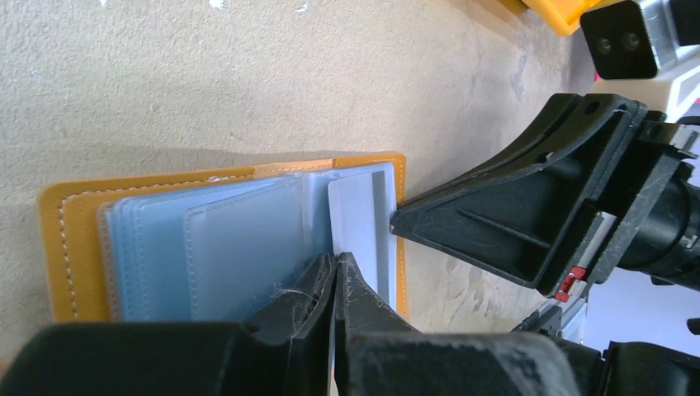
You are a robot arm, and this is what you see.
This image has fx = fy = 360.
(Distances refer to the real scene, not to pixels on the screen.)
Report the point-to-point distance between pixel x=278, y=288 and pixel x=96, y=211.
0.068 m.
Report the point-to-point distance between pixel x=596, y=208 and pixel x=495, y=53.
0.159 m.
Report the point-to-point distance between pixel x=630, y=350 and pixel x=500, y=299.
0.136 m.
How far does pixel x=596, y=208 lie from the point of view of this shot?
0.164 m.
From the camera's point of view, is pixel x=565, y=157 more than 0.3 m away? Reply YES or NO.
NO.
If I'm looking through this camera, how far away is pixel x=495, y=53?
0.271 m.
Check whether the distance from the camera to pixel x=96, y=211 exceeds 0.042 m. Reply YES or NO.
YES.
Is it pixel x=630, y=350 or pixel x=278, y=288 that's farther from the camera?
Pixel x=630, y=350.
